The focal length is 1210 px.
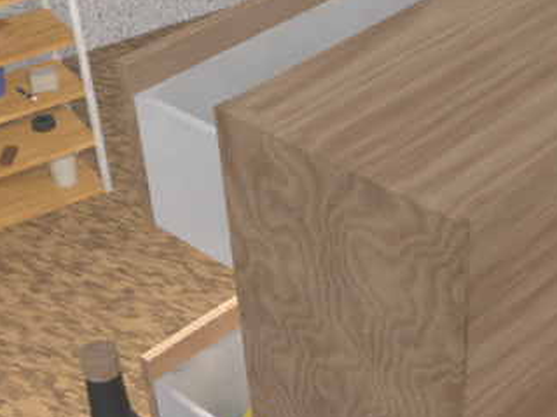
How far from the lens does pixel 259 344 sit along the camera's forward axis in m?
0.914

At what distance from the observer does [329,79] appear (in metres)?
0.837

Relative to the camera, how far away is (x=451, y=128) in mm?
771

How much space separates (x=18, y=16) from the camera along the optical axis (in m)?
2.895

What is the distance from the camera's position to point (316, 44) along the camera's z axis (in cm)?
104.3

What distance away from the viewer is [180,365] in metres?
1.157

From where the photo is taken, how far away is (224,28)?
0.971 meters
